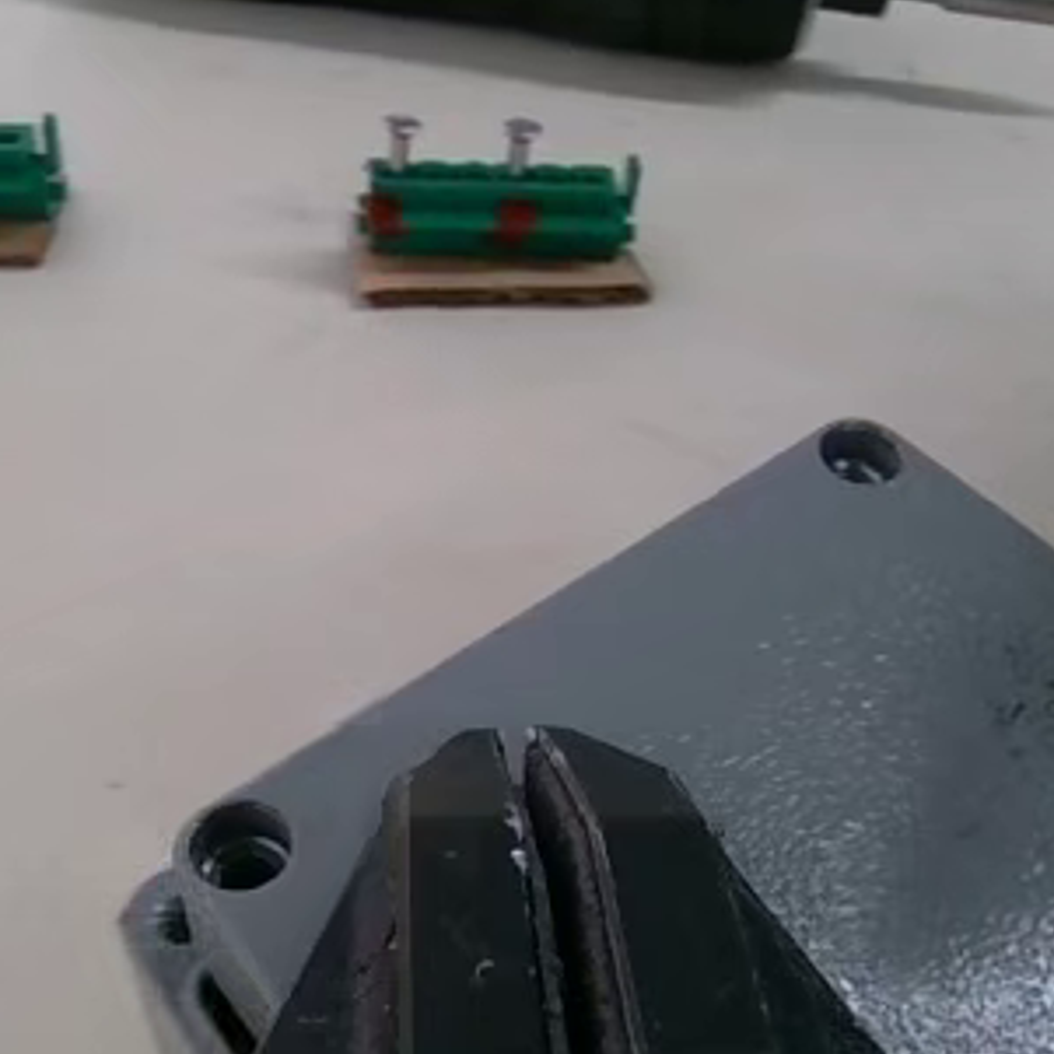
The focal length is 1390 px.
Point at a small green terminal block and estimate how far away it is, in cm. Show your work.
Position in the image: (456, 211)
Endpoints: (370, 186), (636, 194)
Apparent size = sqrt((636 - 370)^2 + (194 - 186)^2) = 266 px
True size: about 4.6 cm
Depth = focal length * true size / apparent size = 1390 * 4.6 / 266 = 24.0 cm
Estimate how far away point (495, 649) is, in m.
0.117
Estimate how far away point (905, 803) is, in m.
0.109
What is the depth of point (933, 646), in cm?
11.8
